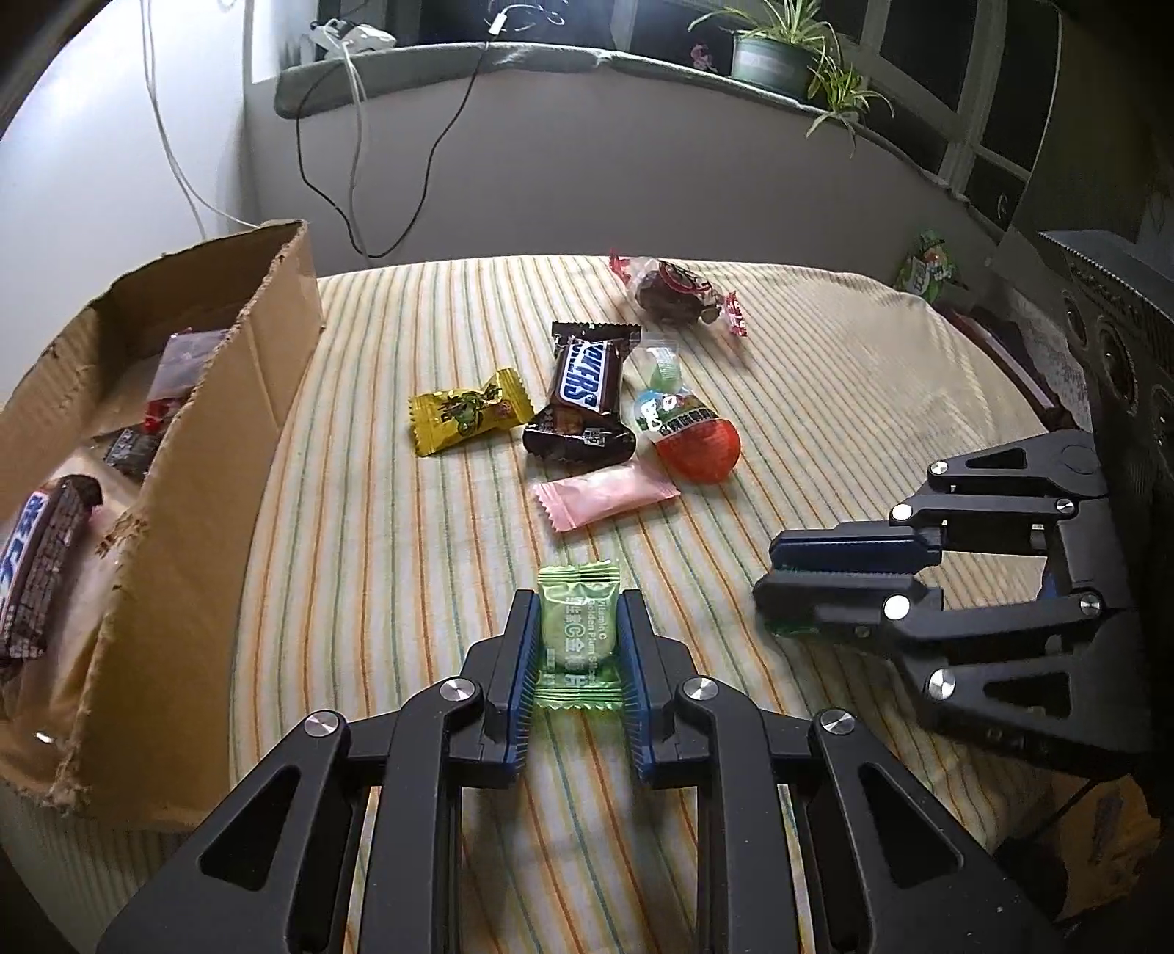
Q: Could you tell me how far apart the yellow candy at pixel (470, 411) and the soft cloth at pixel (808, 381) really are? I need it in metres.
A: 0.187
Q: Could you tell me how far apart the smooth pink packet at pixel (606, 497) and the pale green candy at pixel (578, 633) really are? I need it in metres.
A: 0.053
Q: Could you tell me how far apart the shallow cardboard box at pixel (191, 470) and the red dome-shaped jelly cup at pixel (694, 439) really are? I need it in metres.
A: 0.166
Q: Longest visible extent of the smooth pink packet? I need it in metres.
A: 0.047
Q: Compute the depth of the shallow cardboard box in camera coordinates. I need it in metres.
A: 0.087
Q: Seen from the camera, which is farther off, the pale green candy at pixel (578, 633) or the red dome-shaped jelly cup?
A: red dome-shaped jelly cup
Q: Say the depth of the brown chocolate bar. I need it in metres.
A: 0.166
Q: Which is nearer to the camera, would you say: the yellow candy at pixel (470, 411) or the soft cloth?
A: yellow candy
